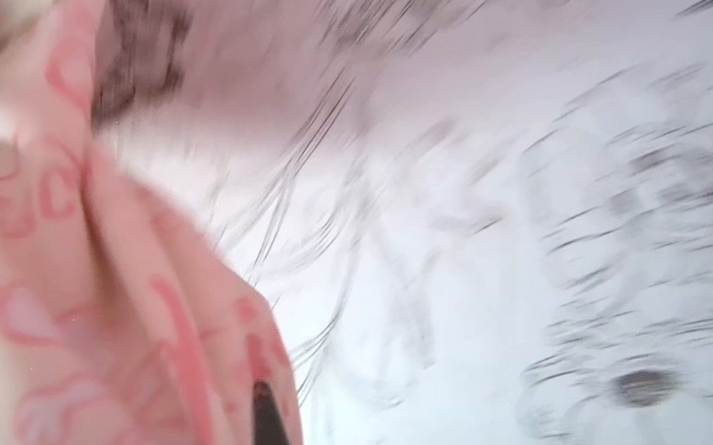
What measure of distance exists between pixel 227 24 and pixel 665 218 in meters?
0.227

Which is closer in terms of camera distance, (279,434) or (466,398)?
(279,434)

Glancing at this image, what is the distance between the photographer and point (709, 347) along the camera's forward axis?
0.851 ft

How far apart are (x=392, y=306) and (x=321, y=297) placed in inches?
1.39

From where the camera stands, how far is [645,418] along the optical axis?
261 mm

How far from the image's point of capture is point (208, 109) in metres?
0.240

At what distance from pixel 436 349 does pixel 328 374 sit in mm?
55

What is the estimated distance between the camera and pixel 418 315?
25.4 cm

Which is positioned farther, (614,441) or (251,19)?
(614,441)

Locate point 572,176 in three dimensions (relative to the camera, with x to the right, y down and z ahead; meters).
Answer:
(0.098, -0.023, 0.252)

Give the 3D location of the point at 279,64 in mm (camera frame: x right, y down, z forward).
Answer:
(-41, -80, 241)

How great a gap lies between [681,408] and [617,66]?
14.5cm

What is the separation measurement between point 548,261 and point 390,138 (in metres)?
0.090

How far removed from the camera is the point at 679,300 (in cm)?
25.8

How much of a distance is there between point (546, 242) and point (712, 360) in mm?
79

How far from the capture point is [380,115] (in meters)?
0.245

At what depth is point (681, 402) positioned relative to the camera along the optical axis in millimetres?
261

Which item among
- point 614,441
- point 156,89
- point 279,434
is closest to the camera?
point 279,434

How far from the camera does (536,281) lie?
0.255 m

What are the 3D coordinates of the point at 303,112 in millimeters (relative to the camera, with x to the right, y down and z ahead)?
(-29, -55, 243)

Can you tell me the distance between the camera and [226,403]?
7.9 cm

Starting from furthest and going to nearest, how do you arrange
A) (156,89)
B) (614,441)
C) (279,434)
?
(614,441), (156,89), (279,434)
